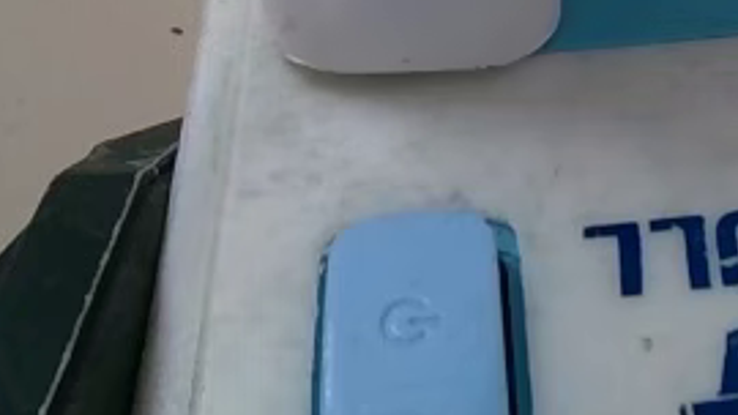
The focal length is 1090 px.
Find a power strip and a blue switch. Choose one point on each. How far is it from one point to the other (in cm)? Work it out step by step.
Power strip: at (695, 83), depth ≈ 7.8 cm
Blue switch: at (408, 356), depth ≈ 6.4 cm
Difference in the image plane ≈ 2.6 cm
Depth difference = 7.8 − 6.4 = 1.4 cm
Distance = √(difference in the image plane² + depth difference²) = √(2.6² + 1.4²) = 3.0 cm
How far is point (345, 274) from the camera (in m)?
0.067
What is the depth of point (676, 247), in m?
0.070
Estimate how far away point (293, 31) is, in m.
0.077
